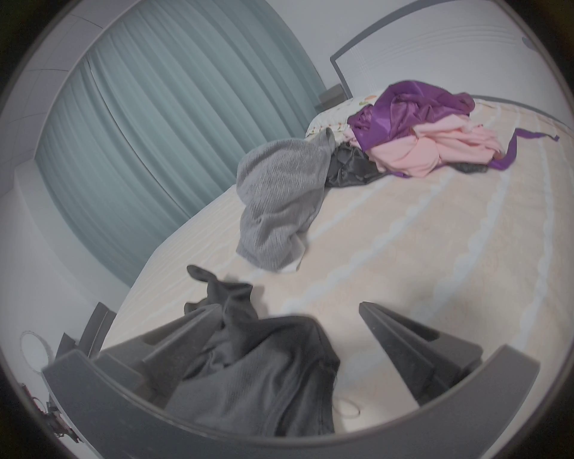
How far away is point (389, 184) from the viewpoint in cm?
19.9

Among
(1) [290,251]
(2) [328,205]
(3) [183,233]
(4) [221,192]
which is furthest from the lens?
(4) [221,192]

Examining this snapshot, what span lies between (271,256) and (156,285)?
1.677 ft

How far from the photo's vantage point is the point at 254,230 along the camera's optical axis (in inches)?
6.79

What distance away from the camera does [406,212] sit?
150 mm

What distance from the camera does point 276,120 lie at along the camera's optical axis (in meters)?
1.123

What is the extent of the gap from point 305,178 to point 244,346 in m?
0.224

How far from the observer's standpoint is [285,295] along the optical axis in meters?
0.157

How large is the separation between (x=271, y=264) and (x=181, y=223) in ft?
5.103

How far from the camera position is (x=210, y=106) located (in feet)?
3.094

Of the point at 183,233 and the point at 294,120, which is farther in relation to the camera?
the point at 294,120

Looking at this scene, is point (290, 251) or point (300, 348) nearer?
point (300, 348)

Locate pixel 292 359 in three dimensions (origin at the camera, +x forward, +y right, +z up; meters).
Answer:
(0.093, 0.005, -0.095)

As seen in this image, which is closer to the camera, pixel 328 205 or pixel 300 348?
pixel 300 348

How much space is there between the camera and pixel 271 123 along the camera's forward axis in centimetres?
112.6

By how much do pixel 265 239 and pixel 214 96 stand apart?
140.1cm

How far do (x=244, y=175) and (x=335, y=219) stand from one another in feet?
0.532

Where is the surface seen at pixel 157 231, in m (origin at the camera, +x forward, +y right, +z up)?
(1.313, -1.337, -0.014)

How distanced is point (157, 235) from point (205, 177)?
32.71 inches

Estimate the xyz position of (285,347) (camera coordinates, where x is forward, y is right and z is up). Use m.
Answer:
(0.098, -0.001, -0.087)

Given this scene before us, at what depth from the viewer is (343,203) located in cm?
22.5

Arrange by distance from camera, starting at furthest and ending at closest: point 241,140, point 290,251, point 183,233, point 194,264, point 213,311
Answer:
point 241,140, point 183,233, point 194,264, point 290,251, point 213,311

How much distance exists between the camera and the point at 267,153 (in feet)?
0.778
